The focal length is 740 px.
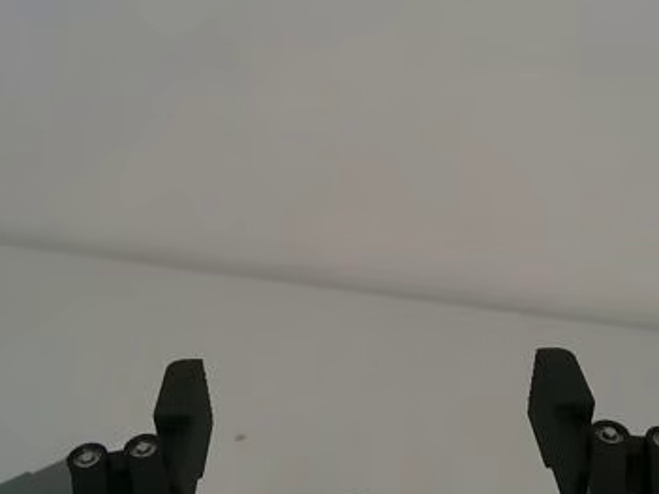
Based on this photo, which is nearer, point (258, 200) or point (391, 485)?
point (391, 485)

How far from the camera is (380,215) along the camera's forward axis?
0.45 meters

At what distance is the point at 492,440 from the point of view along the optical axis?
1.156ft

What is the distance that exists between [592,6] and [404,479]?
0.792 feet

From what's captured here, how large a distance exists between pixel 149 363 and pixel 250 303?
3.07 inches

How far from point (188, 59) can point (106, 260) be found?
14.9 cm

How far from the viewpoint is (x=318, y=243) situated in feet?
1.52

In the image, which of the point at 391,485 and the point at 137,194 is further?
the point at 137,194

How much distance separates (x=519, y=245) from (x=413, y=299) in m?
0.07

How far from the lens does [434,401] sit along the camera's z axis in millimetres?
376

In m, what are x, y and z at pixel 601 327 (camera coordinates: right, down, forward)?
(0.163, 0.049, 0.436)

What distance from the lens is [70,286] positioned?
0.46m

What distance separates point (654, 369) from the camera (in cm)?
40.4

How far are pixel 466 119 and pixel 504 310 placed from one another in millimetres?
122

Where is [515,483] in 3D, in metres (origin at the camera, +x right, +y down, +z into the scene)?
(0.085, 0.108, 0.328)

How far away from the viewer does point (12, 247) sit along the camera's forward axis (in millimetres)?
499

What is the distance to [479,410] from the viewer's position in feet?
1.22

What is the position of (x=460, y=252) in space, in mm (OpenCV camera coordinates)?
(79, 4, 446)

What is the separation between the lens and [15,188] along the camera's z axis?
1.605 feet

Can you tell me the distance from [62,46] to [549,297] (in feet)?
1.05
